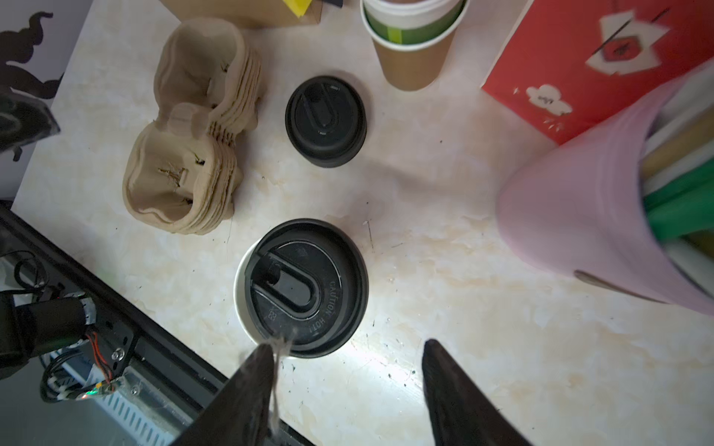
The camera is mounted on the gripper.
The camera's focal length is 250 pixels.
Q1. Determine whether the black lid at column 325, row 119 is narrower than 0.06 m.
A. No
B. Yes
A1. A. No

